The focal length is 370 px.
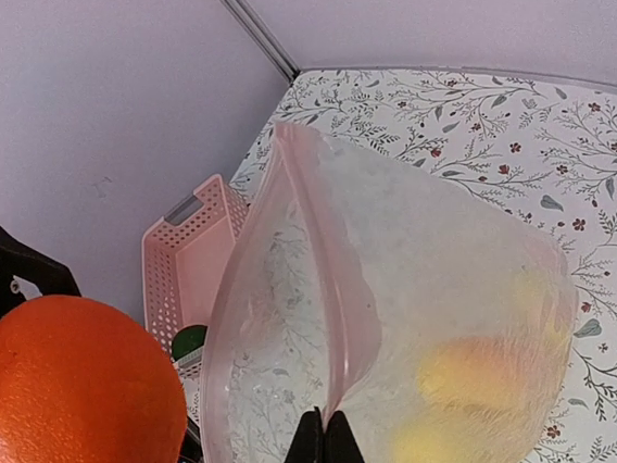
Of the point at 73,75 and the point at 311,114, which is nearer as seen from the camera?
the point at 73,75

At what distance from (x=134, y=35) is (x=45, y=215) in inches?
13.84

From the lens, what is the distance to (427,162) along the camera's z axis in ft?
1.67

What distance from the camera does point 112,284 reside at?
641 millimetres

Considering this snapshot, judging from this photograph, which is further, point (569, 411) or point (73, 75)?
point (73, 75)

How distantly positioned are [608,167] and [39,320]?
541 mm

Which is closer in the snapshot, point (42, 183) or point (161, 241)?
point (42, 183)

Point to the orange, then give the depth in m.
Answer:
(73, 405), 0.070 m

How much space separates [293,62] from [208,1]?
249 millimetres

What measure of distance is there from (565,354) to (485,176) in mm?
250

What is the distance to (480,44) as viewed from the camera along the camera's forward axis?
0.50 meters

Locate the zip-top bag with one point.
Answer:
(437, 259)

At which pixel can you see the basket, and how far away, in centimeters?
[198, 259], 67.1 centimeters

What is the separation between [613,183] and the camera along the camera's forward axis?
0.35 m

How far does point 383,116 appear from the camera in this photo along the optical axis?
59.3 cm

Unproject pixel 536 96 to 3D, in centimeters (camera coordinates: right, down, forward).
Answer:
(33.8, -20.4, 45.6)

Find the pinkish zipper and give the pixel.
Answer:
[344, 270]

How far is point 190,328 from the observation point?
530mm

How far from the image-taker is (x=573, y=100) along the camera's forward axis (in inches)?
16.50

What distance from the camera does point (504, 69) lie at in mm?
506

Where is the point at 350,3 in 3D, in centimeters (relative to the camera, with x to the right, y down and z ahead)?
(7.0, -39.7, 56.0)
